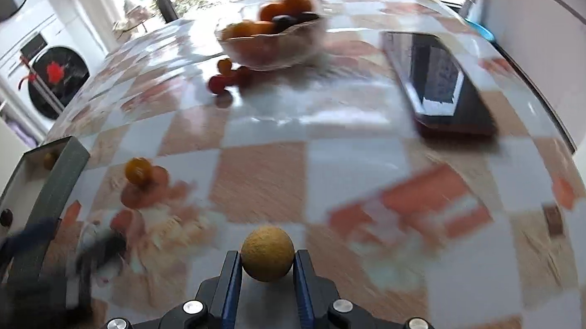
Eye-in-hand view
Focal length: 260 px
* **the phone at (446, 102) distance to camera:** 0.150 m
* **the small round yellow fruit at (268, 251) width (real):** 0.024 m
